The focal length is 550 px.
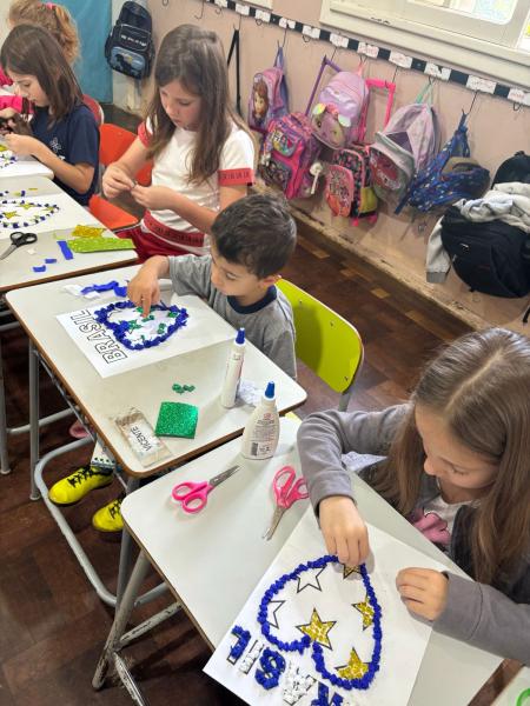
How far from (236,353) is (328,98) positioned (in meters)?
2.42

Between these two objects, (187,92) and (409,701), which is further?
(187,92)

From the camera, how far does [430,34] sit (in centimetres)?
262

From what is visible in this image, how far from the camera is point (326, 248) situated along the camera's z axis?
3.40 meters

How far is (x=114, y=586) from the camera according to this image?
1.47 metres

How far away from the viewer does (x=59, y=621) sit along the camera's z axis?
1371 millimetres

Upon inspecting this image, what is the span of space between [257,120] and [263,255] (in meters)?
2.56

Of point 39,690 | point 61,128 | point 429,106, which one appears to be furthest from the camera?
point 429,106

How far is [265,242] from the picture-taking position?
1263 mm

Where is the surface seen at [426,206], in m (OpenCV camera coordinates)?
(0.79, -0.72, 2.67)

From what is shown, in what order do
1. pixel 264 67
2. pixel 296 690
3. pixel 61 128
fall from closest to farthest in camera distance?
pixel 296 690, pixel 61 128, pixel 264 67

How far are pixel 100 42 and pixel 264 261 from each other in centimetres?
419

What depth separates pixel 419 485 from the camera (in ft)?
3.27

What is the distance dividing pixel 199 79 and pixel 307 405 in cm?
125

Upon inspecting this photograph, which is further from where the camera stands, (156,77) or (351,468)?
(156,77)

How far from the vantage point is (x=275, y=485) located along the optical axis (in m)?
0.96

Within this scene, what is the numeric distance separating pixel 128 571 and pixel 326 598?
51cm

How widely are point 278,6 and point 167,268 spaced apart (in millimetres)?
2640

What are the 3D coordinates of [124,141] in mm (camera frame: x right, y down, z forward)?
(-579, -869, 2242)

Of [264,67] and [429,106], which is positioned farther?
[264,67]

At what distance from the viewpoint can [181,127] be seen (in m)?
1.73

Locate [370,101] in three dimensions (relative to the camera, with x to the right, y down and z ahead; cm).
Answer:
(58, -138, 299)

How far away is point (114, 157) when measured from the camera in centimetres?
229
